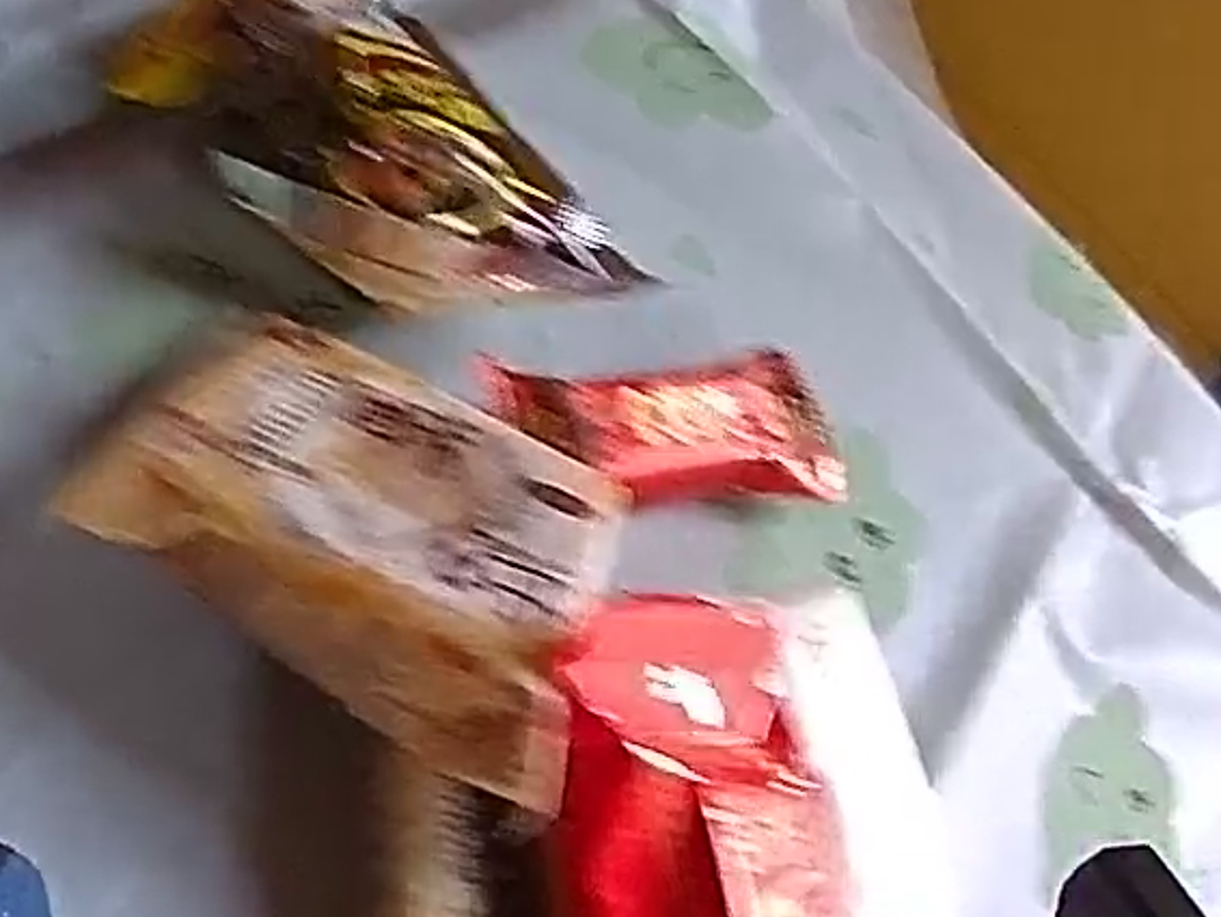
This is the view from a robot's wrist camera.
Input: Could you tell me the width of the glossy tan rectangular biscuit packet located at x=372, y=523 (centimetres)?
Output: 7.0
